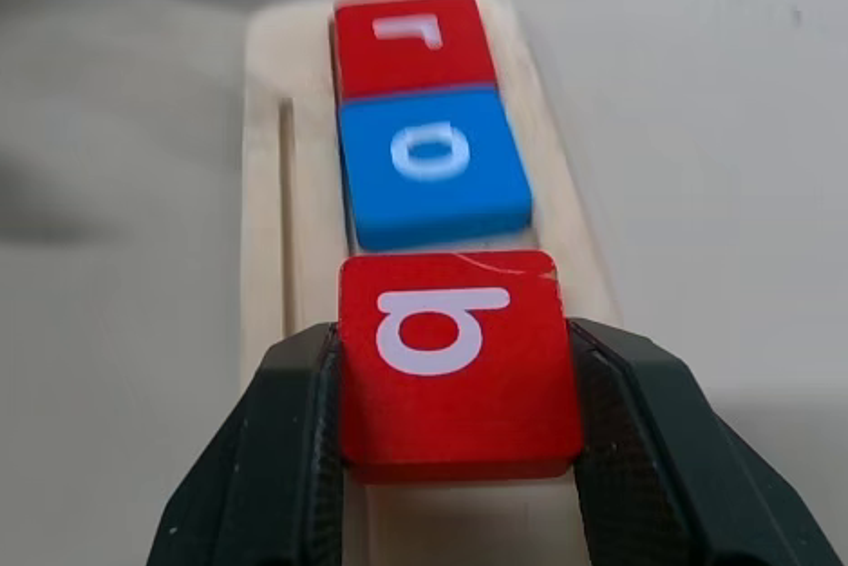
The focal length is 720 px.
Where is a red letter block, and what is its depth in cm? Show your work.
Pixel: (402, 44)
Opposite edges: (336, 53), (485, 36)
Span in the image = √((485 - 336)² + (53 - 36)²) = 150 px
Physical span ≈ 3.1 cm
Distance = focal length · physical span / span in the image = 720 · 3.1 / 150 = 14.9 cm
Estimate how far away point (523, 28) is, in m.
0.163
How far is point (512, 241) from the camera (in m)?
0.126
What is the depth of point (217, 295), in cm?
12.6
